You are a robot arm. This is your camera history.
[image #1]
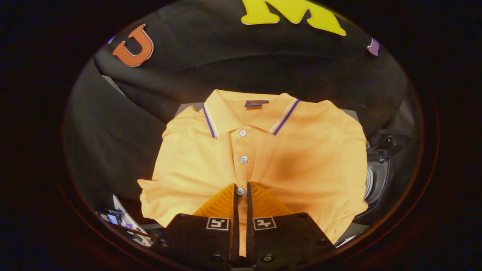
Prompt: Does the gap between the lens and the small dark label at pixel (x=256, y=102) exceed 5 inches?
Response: yes

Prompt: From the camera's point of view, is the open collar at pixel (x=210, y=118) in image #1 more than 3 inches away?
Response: yes

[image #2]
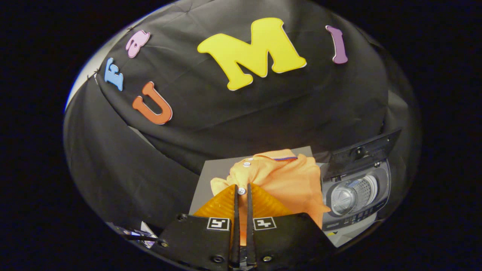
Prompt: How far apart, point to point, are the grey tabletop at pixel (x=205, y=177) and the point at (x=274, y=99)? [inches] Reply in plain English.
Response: About 18.6 inches, straight-line.

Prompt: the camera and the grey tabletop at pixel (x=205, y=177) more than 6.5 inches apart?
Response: yes

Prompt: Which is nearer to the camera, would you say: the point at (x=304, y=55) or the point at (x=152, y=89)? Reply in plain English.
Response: The closer one is the point at (x=304, y=55).

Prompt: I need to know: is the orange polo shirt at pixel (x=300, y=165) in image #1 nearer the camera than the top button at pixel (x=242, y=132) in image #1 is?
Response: yes

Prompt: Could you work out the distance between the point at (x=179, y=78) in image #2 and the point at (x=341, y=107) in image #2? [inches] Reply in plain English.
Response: About 34.5 inches, straight-line.

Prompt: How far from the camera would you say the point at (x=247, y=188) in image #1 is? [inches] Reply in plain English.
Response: About 4.9 inches.

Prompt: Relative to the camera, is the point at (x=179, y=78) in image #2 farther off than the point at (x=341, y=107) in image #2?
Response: no

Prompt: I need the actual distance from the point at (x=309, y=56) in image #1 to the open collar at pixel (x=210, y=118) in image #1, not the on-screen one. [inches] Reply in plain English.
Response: My estimate is 18.3 inches.

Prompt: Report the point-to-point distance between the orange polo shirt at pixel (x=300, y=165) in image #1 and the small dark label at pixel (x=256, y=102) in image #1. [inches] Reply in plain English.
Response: roughly 4.9 inches

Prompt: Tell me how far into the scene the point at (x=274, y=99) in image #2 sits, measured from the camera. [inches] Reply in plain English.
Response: It's 20.6 inches away.

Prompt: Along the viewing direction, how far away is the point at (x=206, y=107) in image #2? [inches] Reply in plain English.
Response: It's about 22.3 inches away.

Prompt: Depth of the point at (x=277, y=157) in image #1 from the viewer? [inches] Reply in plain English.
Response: It's about 5.7 inches away.

